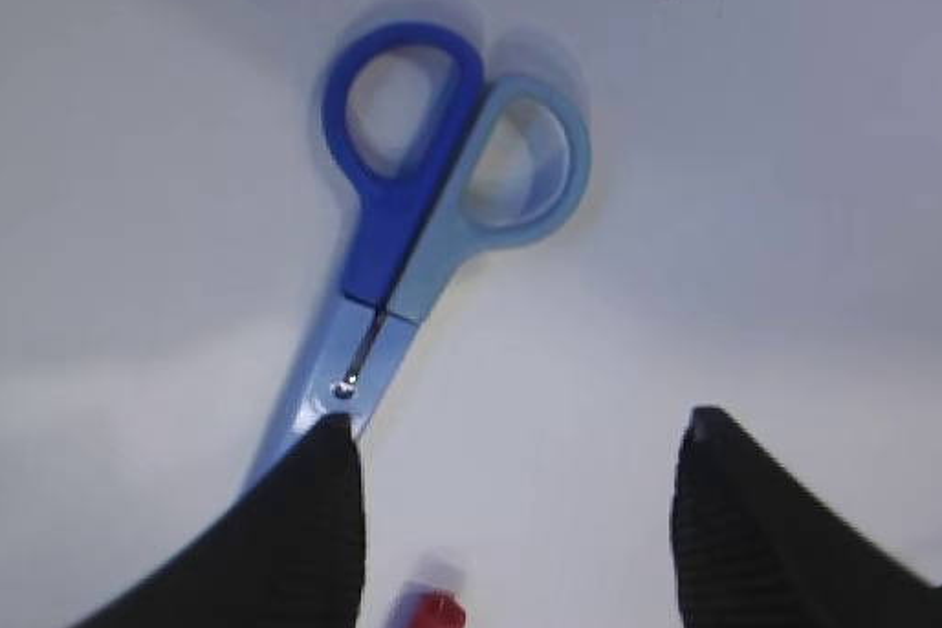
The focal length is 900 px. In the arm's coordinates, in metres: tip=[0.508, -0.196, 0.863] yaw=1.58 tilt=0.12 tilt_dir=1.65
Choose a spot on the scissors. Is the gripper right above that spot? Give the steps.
Scissors: pixel (402, 227)
Going straight down, the gripper lands at: (471, 240)
Error right in the image ≈ -0.014 m
Error up in the image ≈ 0.004 m
Image right, in the arm's axes = (cos(yaw), sin(yaw)) = (cos(1.58), sin(1.58)) = (-0.009, 1.000)
Image up, in the arm's axes = (-sin(yaw), cos(yaw)) = (-1.000, -0.009)
Move = error right * image right + error up * image up = -0.014 * (-0.009, 1.000) + 0.004 * (-1.000, -0.009) = (-0.004, -0.014) m
Goal = tip + move = (0.508, -0.196) + (-0.004, -0.014) = (0.504, -0.210) m
Distance to move = sqrt((-0.004)^2 + (-0.014)^2) = 0.015 m
Lined up (within 0.02 m)? 0.015 < 0.02, so yes
